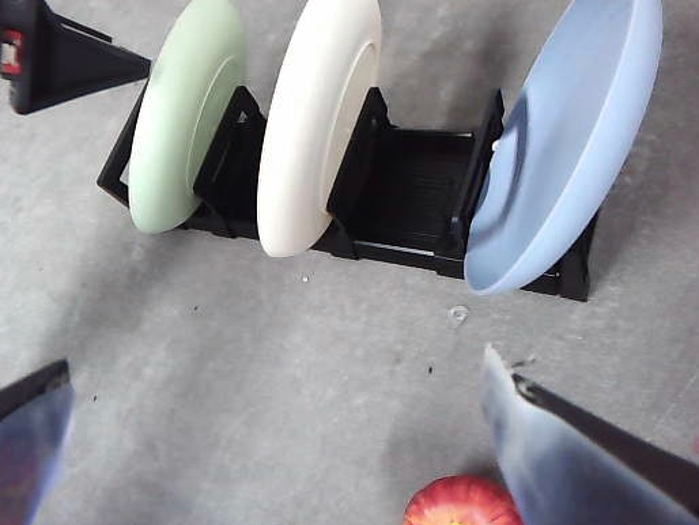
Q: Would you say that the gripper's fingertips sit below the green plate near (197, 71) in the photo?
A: yes
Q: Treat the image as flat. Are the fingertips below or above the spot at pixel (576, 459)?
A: above
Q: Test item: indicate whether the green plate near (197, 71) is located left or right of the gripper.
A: left
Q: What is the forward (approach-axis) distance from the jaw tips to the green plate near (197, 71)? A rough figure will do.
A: about 0.34m
